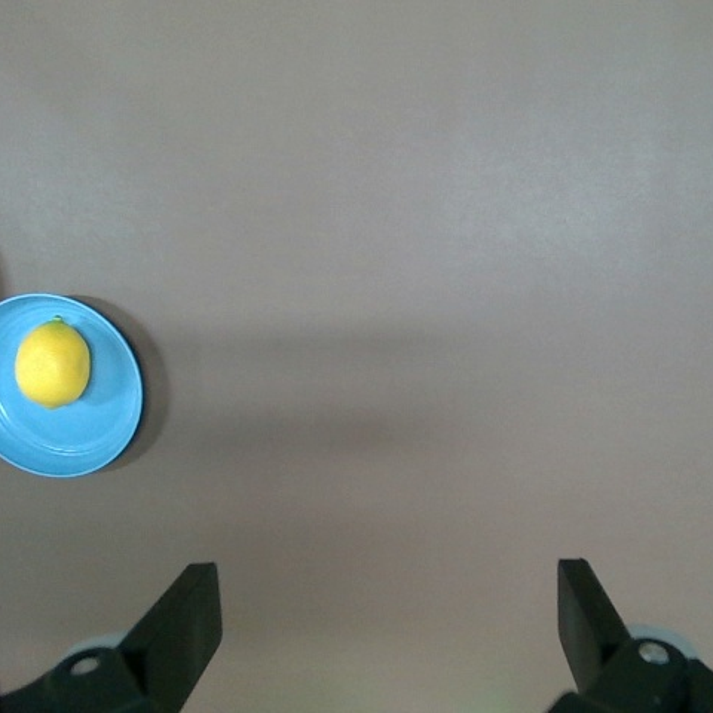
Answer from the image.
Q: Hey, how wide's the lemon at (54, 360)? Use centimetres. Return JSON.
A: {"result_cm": 7.5}
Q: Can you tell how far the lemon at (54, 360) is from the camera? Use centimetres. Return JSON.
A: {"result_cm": 56.3}
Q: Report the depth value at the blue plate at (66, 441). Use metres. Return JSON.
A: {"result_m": 0.625}
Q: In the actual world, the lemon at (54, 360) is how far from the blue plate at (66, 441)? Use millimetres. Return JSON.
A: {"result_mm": 113}
